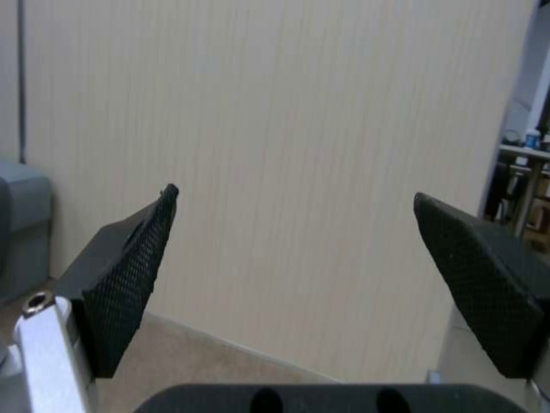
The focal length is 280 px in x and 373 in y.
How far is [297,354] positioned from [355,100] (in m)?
0.586

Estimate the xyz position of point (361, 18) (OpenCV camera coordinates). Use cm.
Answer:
(22.0, -36.8, 72.1)

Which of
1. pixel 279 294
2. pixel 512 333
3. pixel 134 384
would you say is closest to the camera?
pixel 512 333

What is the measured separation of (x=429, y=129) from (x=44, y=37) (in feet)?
3.577

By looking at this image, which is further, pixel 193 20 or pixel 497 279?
pixel 193 20

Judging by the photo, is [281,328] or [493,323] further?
[281,328]

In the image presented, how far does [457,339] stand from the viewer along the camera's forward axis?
1221 millimetres

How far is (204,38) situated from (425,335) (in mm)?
898

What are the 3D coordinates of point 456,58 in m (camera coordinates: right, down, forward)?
(0.460, -0.287, 0.711)

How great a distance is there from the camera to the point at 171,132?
0.804m

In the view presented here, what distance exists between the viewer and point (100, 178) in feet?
2.761

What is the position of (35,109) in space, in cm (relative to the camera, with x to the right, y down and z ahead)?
(-71.8, -22.0, 82.3)

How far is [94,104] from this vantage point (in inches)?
31.80

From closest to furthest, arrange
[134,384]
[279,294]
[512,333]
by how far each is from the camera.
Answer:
[512,333], [134,384], [279,294]

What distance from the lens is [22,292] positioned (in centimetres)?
86.6

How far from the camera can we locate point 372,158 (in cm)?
76.8

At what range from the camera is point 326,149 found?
2.546 ft

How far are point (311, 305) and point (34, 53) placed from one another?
3.208 ft

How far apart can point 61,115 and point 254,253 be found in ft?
2.129

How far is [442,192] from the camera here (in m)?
0.765

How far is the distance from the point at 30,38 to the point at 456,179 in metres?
1.230

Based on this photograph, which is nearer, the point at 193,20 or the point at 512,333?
the point at 512,333

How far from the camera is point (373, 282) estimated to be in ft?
2.683
